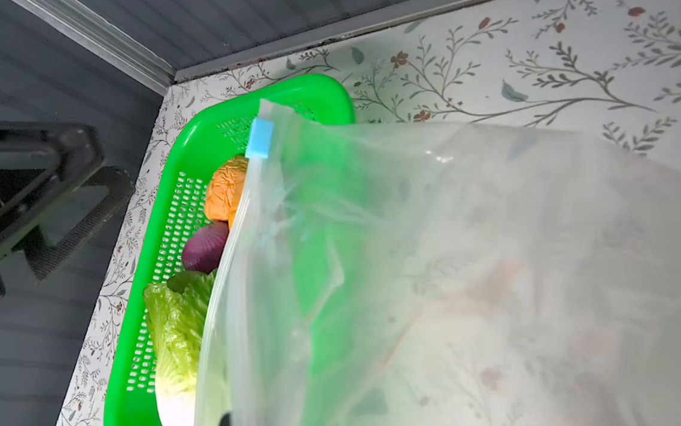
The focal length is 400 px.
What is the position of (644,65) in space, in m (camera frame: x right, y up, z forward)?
(0.199, 0.095, 0.329)

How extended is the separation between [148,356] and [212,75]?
450mm

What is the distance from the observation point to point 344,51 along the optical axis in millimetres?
492

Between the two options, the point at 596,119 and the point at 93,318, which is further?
the point at 93,318

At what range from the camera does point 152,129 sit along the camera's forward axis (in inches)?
30.17

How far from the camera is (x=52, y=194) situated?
0.123 m

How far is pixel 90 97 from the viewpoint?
0.658 m

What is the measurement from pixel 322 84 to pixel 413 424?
0.264 m

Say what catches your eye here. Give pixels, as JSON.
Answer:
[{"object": "zipper", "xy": [244, 329]}]

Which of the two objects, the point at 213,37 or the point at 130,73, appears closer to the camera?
the point at 213,37

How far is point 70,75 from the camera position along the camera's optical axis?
628mm

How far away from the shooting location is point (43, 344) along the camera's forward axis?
62.3 centimetres

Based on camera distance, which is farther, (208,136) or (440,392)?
(208,136)

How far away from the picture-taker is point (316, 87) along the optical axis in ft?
1.170

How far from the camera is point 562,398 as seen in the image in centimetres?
29.6

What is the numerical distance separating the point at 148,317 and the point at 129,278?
24.6cm

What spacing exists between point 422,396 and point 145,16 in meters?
0.645

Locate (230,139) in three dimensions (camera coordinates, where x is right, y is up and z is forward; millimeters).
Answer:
(-135, 84, 470)
